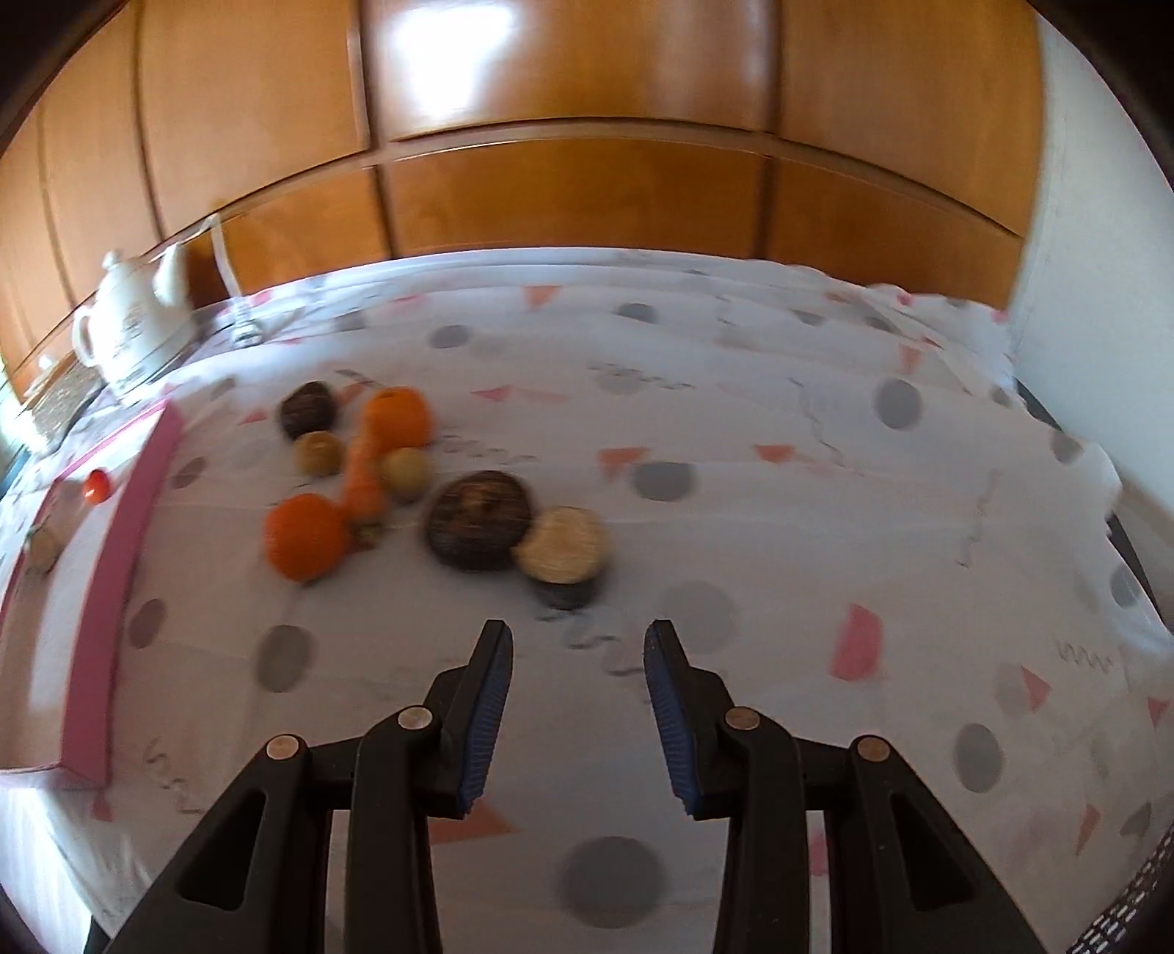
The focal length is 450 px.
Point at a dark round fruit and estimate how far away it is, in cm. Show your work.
Location: (478, 518)
Edges: (455, 567), (502, 472)
Apparent span = sqrt((502 - 455)^2 + (567 - 472)^2) = 106 px
Real span ≈ 4.2 cm
Distance from the camera = focal length * real span / apparent span = 450 * 4.2 / 106 = 17.8 cm
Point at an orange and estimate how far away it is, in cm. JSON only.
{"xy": [307, 541], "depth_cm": 15.6}
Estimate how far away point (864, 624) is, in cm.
15.1
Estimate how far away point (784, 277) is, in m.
0.37
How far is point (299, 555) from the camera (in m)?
0.15
